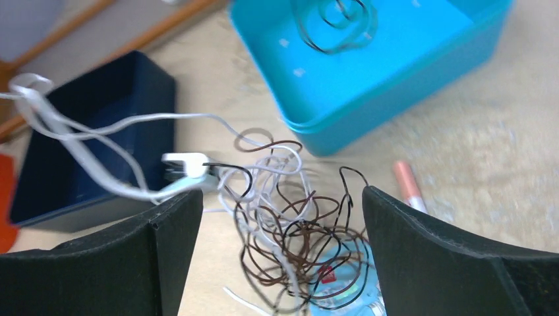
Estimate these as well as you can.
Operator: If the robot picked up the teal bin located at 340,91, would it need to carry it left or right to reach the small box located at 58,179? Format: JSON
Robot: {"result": "left"}
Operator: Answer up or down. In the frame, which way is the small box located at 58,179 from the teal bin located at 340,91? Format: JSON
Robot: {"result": "down"}
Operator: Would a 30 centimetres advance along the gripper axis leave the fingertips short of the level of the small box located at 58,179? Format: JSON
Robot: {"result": false}
